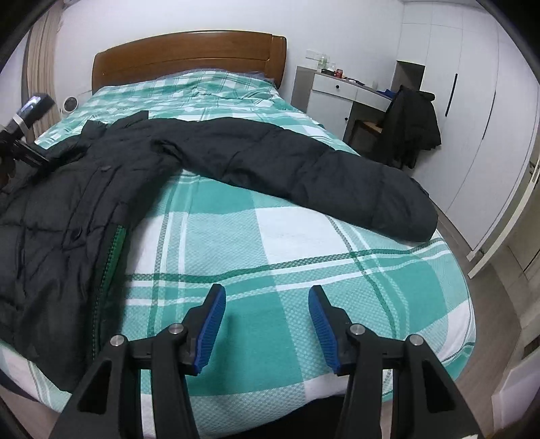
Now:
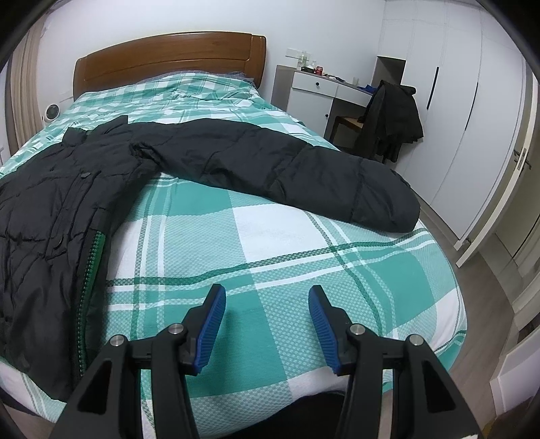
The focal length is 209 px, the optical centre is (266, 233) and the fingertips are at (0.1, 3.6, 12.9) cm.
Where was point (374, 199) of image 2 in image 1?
[393, 206]
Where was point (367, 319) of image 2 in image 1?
[382, 326]
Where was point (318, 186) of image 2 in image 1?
[339, 191]
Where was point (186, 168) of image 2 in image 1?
[208, 166]
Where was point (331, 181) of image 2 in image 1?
[352, 186]
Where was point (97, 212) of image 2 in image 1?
[118, 206]
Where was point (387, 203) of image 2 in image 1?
[405, 211]
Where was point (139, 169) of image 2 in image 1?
[161, 165]
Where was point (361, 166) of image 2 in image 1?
[382, 172]
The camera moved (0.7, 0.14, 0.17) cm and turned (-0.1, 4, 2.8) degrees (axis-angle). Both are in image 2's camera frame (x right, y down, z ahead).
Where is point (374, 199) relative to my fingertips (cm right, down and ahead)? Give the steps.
In image 1: (393, 206)
Lens distortion: too large to triangulate
Estimated depth ≈ 23.3 cm
Right of the camera ≈ 13.4 cm
Down from the camera ≈ -4.3 cm
From the fingertips = (right, down, depth) - fingertips = (13.4, -4.3, 23.3) - (0.1, 3.6, 12.9) = (13.3, -7.9, 10.4) cm
Would closing now pinch that exact spot? no
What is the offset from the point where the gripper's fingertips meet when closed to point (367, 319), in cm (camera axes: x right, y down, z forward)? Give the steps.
In image 1: (382, 326)
Lens distortion: too large to triangulate
Estimated depth ≈ 13.6 cm
Right of the camera ≈ 7.7 cm
Down from the camera ≈ 6.6 cm
From the fingertips = (right, down, depth) - fingertips = (7.7, 6.6, 13.6) - (0.1, 3.6, 12.9) = (7.6, 3.0, 0.7) cm
Would closing now pinch that exact spot? no
